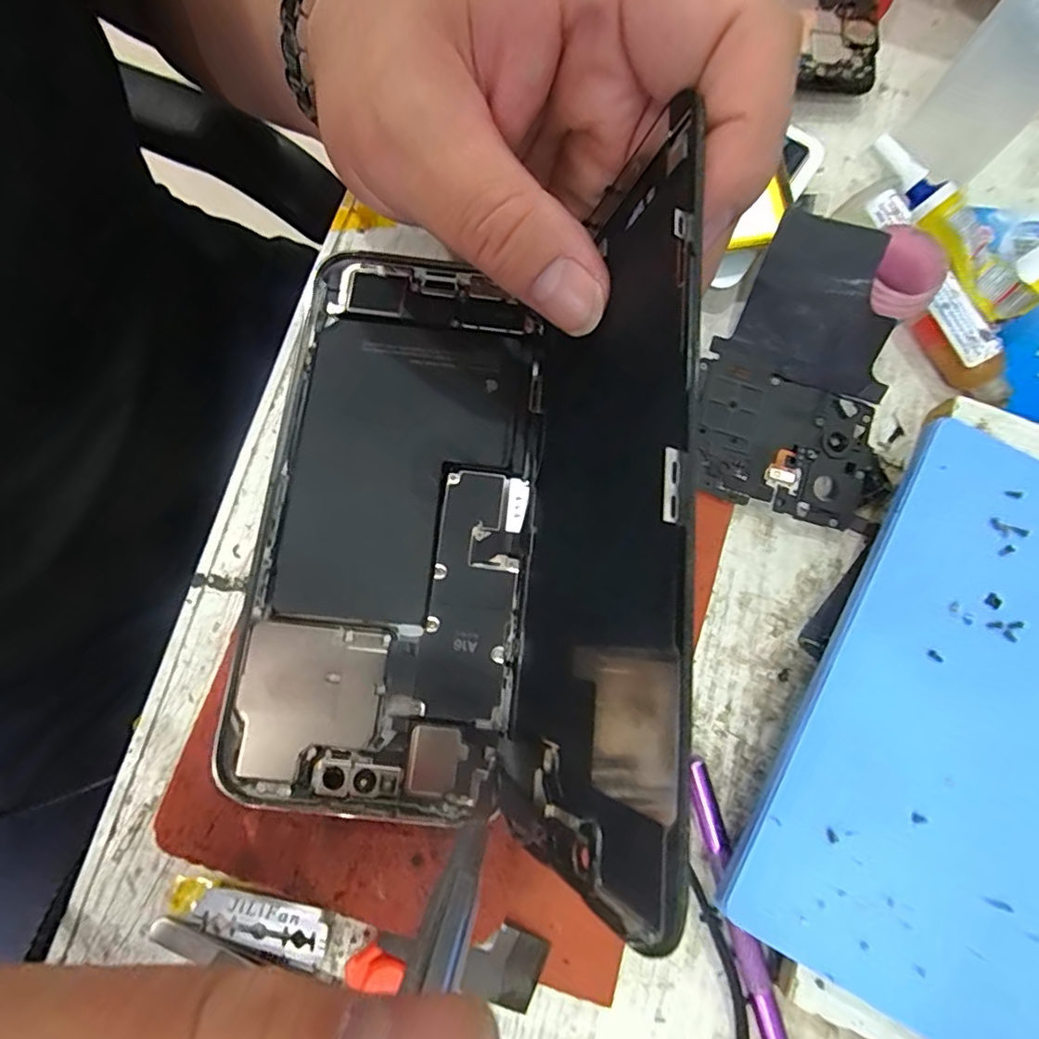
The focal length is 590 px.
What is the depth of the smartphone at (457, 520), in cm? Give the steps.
Edges: (684, 91), (657, 955)
True size parallel to the image plane ≈ 20.3 cm
Size in pixels = sqrt((684 - 657)^2 + (955 - 91)^2) = 864 px
Depth = focal length * true size / size in pixels = 590 * 20.3 / 864 = 13.9 cm
